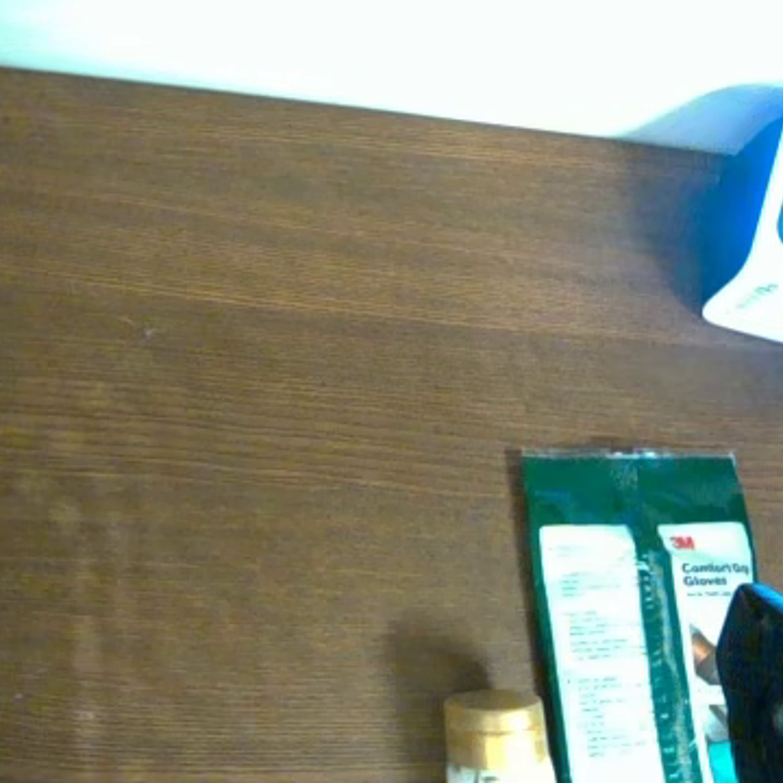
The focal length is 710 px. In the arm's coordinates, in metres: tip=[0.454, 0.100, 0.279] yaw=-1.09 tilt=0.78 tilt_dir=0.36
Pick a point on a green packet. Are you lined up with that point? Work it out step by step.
Green packet: at (642, 551)
Spot straight below the gripper: (258, 626)
Offset right in the picture ≈ 0.213 m
Offset up in the picture ≈ 0.042 m
Picture right, in the arm's axes = (cos(yaw), sin(yaw)) = (cos(-1.09), sin(-1.09)) = (0.462, -0.887)
Picture up, in the arm's axes = (-sin(yaw), cos(yaw)) = (0.887, 0.462)
Move = offset right · picture right + offset up · picture up = 0.213 · (0.462, -0.887) + 0.042 · (0.887, 0.462) = (0.136, -0.170) m
Target = tip + move = (0.454, 0.100) + (0.136, -0.170) = (0.590, -0.070) m
Length of the move = √(0.136² + (-0.170)²) = 0.218 m
Lined up (within 0.02 m)? 0.218 ≥ 0.02, so no
